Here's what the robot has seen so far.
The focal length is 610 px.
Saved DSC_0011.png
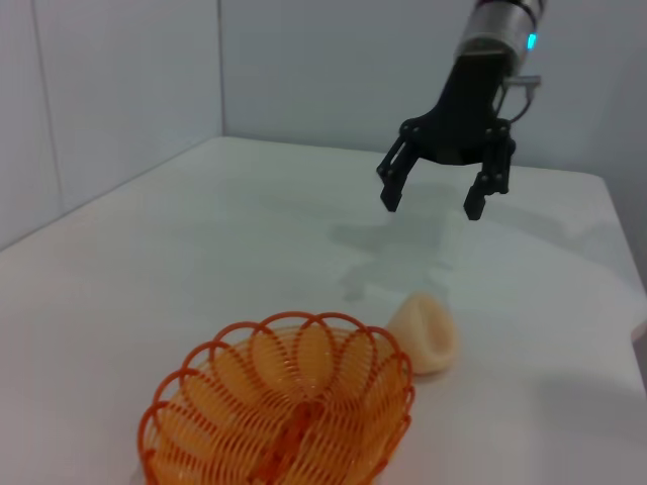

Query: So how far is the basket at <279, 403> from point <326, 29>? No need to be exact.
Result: ~62 centimetres
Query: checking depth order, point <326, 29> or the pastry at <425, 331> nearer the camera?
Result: The pastry at <425, 331> is closer to the camera.
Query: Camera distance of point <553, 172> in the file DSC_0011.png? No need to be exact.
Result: Around 84 centimetres.
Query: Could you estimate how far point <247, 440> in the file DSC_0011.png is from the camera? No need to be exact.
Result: I'd say 34 centimetres.
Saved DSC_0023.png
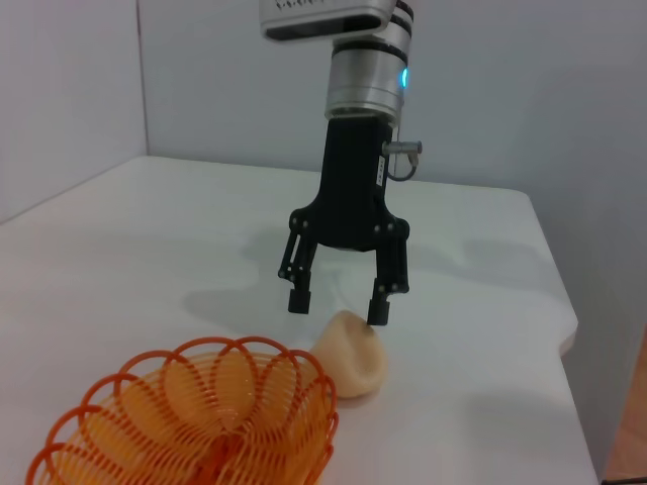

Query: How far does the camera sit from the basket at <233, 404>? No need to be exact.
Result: Looks like 37 centimetres.
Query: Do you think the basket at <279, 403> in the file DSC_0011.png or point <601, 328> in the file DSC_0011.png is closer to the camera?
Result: It's the basket at <279, 403> in the file DSC_0011.png.
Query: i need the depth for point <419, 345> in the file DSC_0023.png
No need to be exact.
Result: The camera is 47 centimetres from point <419, 345> in the file DSC_0023.png.
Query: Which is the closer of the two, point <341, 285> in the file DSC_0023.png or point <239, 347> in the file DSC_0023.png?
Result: Point <239, 347> in the file DSC_0023.png, I think.
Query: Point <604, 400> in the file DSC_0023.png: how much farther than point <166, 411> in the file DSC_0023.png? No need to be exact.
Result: Looks like 56 centimetres.
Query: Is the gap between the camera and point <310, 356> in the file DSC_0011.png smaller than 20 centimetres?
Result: nope
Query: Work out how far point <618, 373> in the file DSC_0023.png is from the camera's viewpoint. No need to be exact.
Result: About 88 centimetres from the camera.
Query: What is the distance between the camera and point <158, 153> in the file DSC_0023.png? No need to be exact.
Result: Close to 92 centimetres.
